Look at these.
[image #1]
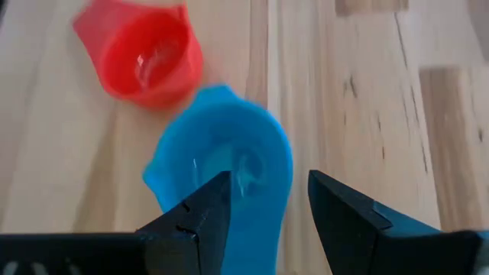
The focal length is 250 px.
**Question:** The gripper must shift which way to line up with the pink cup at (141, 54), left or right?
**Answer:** left

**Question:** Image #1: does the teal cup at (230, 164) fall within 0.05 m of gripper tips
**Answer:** Yes

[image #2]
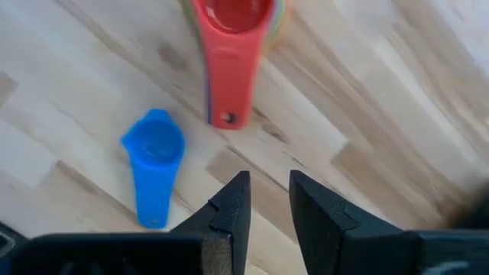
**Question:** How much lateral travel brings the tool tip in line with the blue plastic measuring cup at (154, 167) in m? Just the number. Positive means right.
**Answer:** -0.104

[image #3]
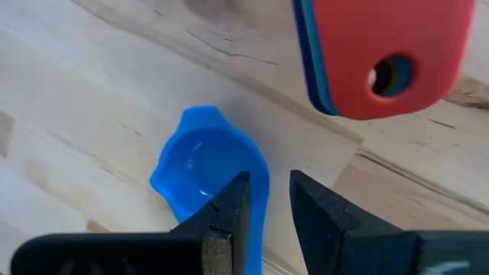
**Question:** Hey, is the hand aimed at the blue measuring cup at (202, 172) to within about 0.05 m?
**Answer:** Yes

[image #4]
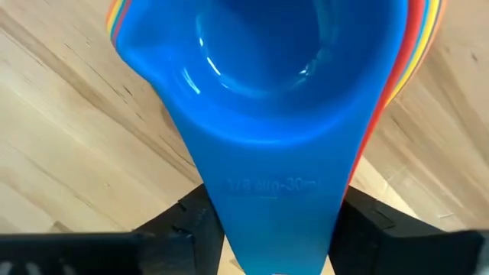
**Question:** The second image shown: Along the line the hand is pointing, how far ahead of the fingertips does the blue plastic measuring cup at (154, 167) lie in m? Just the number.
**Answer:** 0.122

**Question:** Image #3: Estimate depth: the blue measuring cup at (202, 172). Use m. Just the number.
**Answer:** 0.130

